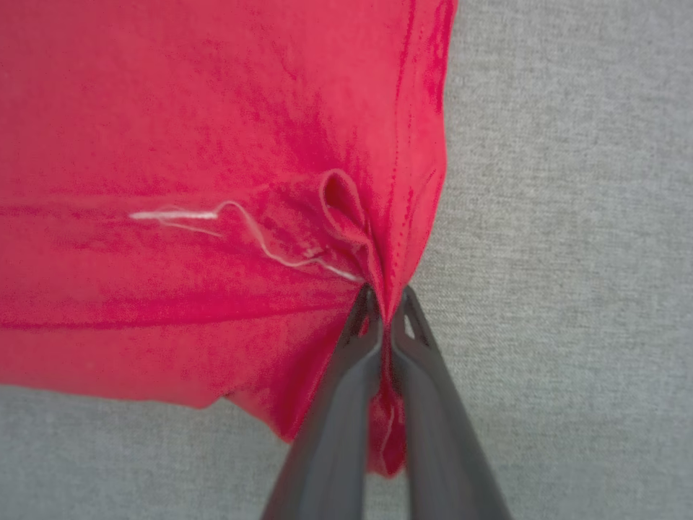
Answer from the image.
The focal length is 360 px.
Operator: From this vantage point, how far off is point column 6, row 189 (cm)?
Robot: It's roughly 12.5 cm from the lens.
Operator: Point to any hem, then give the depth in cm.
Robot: column 384, row 288, 10.2 cm
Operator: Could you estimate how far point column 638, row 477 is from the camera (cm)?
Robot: Roughly 11.5 cm from the viewpoint.
